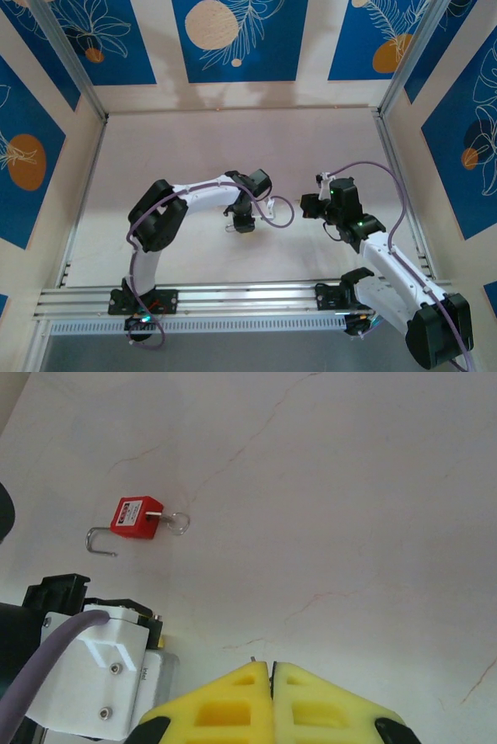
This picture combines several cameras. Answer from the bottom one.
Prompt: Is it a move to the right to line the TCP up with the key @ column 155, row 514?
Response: No.

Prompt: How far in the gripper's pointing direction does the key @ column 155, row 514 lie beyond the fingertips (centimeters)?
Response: 23.7 cm.

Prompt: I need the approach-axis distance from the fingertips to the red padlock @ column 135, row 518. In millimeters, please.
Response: 235 mm.

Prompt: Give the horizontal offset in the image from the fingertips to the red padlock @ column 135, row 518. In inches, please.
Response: 5.2 in to the left.

